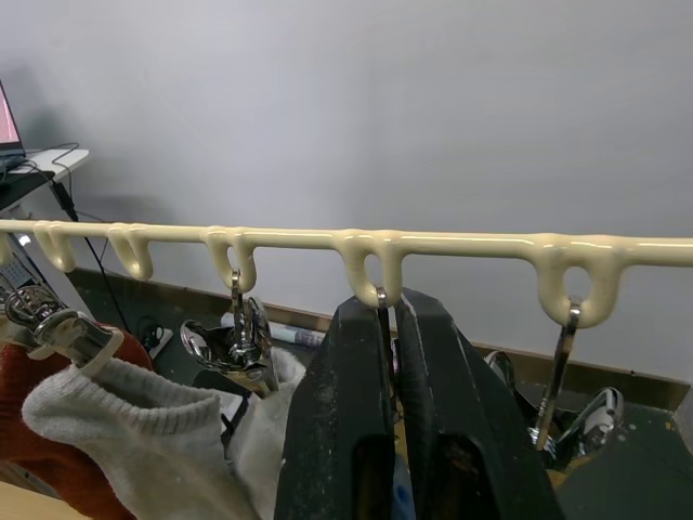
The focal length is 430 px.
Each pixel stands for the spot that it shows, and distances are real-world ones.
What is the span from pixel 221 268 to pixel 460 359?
0.067 metres

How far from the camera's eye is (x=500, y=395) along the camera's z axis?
65 mm

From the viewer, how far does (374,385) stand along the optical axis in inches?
2.57

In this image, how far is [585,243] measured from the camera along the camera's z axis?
80 mm

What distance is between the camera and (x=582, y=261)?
8.1 centimetres

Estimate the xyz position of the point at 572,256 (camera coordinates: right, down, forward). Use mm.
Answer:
(43, 0, 81)

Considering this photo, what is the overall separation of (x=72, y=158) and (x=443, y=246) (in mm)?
1119

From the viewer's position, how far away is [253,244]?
106 millimetres

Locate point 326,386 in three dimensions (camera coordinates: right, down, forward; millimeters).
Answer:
(-3, 20, 67)

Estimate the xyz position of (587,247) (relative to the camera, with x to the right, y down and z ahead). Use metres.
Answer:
(0.045, -0.002, 0.080)

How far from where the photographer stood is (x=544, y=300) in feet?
0.292

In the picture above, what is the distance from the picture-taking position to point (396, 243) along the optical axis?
0.091 metres

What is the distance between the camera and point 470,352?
7.2cm

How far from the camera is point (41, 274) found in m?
0.992
